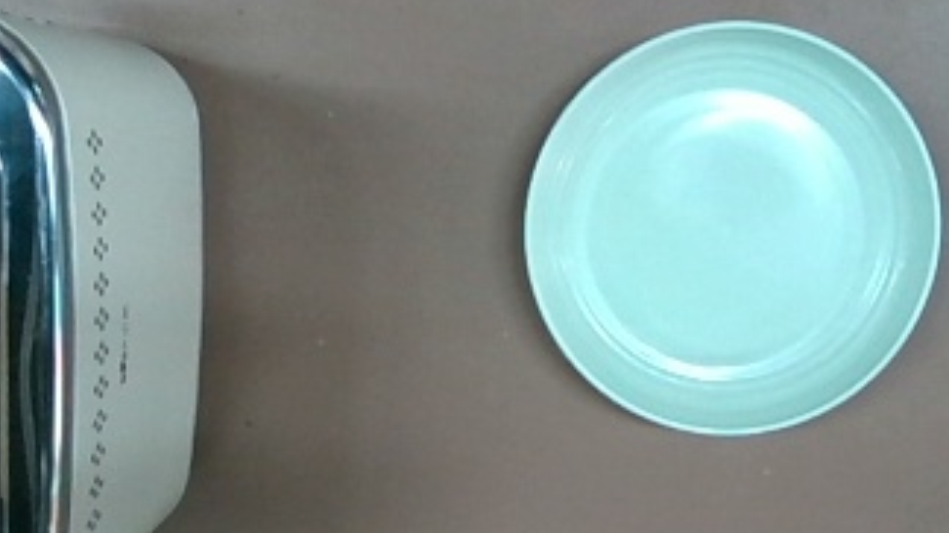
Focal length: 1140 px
Side to side, the width of the pale mint-green plate is about twenty centimetres.
The depth of the pale mint-green plate is fifty-five centimetres.
